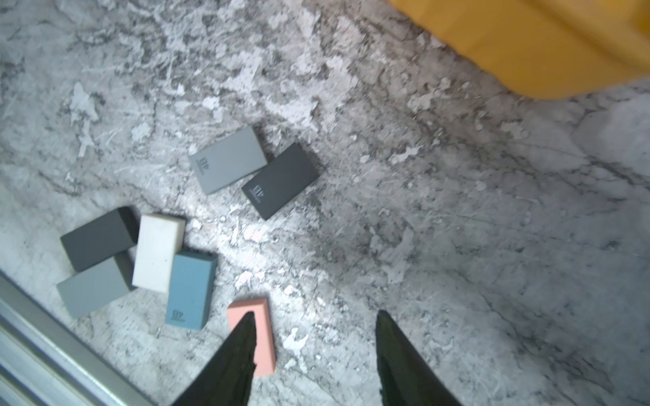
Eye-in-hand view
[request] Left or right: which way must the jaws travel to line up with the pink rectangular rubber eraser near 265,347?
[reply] left
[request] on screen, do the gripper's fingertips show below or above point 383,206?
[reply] below
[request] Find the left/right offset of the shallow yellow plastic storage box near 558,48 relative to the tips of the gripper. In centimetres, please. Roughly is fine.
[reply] 10 cm right
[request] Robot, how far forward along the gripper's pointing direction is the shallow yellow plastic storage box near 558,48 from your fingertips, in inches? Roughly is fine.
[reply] approx. 2 in
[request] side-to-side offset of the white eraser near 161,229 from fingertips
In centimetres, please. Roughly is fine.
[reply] 10 cm left
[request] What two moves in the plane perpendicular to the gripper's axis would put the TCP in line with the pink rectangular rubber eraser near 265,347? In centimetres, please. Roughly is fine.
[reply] 3 cm left / 6 cm down
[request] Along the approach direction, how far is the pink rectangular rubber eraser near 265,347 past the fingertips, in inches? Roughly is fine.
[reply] approx. 1 in
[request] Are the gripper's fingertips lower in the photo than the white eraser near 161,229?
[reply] yes
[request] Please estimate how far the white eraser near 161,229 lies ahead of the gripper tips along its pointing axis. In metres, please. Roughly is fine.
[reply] approx. 0.06 m
